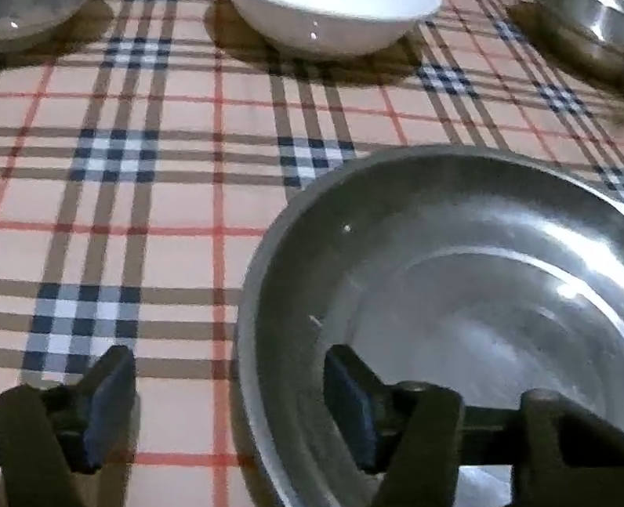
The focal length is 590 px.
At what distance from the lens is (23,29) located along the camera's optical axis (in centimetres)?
28.9

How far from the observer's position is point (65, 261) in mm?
222

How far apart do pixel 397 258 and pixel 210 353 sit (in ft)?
0.26

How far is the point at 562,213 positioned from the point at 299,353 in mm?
139

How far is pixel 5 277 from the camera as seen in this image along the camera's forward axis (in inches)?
8.27

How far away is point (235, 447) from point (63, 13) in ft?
0.88

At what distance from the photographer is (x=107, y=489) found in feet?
0.53

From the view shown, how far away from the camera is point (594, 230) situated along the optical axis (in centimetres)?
24.2

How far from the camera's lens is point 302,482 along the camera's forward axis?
15.1 cm

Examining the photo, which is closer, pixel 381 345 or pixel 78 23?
pixel 381 345

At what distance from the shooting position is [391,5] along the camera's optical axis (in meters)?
0.38

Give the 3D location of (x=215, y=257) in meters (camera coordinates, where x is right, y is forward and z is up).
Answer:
(-0.039, 0.237, -0.002)

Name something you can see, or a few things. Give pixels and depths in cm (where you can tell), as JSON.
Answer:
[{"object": "small steel bowl", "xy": [597, 24]}, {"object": "large steel plate", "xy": [506, 302], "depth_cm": 22.8}]

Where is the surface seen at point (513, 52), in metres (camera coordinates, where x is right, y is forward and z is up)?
(0.167, 0.435, 0.159)

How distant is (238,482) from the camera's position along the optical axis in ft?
0.57

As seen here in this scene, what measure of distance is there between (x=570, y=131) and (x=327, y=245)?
242mm

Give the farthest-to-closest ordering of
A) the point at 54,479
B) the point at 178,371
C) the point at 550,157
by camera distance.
the point at 550,157 → the point at 178,371 → the point at 54,479

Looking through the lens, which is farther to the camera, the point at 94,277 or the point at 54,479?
the point at 94,277
